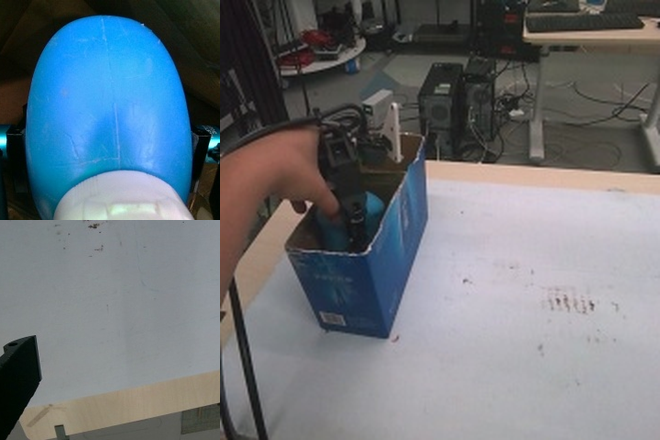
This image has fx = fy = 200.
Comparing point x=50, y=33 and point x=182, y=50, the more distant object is point x=50, y=33.
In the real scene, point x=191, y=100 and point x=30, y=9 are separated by 0.160 m, point to point.
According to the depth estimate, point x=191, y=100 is 0.165 m from the camera.
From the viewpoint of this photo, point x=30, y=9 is 0.174 m away.
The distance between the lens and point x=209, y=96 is 0.131 m.
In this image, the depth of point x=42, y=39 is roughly 0.186 m.
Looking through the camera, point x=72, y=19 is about 0.185 m away.
